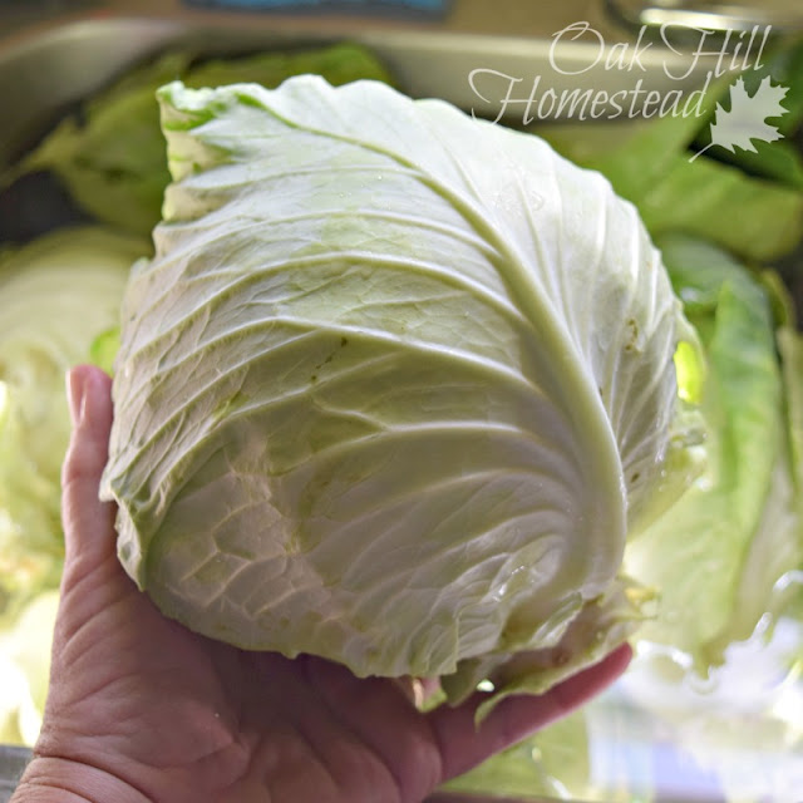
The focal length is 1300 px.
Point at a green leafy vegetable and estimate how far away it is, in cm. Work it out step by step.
Location: (389, 388)
Endpoints: (239, 87), (545, 684)
Apparent size = sqrt((545 - 239)**2 + (684 - 87)**2) = 671 px
True size ~ 18.0 cm
Depth = focal length * true size / apparent size = 1300 * 18.0 / 671 = 34.9 cm
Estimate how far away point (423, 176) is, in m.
0.348
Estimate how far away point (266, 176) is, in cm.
35.2
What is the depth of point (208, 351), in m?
0.344
